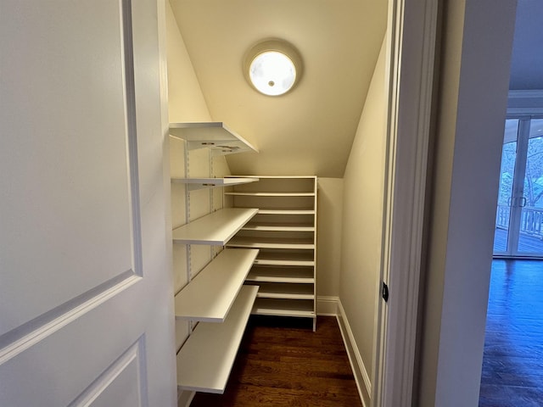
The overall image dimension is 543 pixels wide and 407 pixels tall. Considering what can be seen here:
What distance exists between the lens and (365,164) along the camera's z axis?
5.45 ft

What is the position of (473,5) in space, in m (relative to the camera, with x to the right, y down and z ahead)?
(0.48, -0.47, 0.58)

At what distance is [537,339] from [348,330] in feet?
5.44

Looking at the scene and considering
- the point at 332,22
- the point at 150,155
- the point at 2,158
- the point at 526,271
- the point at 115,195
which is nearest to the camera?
the point at 2,158

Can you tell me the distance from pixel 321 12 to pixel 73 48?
1.26m

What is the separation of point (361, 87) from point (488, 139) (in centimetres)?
118

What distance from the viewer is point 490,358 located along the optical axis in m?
1.86

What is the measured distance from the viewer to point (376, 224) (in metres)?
1.40

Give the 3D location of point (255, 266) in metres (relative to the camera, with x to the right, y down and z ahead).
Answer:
(-0.16, 0.64, 2.45)

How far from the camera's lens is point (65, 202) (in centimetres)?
46

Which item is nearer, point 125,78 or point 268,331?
point 125,78

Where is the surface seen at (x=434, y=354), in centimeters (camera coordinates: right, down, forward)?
(46, 42, 68)

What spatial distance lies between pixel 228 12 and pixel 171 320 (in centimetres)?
151

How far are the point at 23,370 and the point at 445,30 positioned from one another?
3.83 ft

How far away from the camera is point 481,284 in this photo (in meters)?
0.64

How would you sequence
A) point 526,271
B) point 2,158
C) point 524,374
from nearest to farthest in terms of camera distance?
1. point 2,158
2. point 524,374
3. point 526,271

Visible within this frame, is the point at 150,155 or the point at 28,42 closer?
the point at 28,42

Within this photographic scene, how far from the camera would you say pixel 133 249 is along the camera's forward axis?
0.65 m

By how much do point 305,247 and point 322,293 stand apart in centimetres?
68

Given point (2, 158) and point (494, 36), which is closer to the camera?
point (2, 158)

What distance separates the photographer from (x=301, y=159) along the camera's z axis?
220 cm

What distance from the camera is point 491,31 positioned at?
1.91 ft

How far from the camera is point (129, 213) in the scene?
0.62 metres
